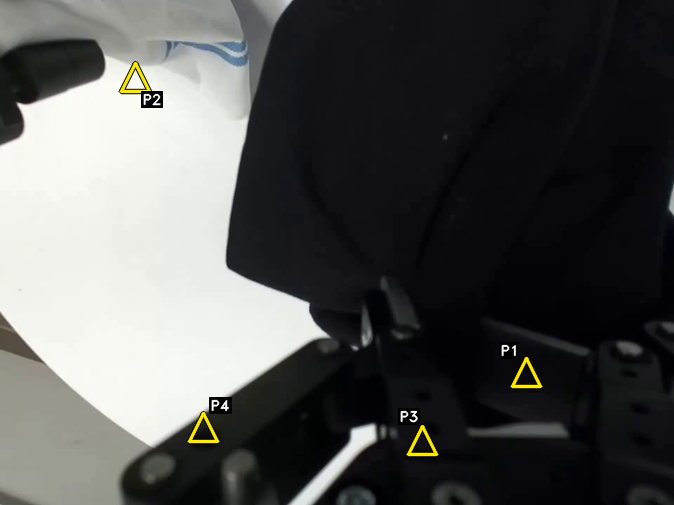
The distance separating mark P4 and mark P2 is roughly 44 centimeters.
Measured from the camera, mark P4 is 9 centimeters away.
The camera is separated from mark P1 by 11 centimeters.
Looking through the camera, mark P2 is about 45 centimeters away.
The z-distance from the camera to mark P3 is 9 centimeters.
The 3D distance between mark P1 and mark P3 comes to 3 centimeters.
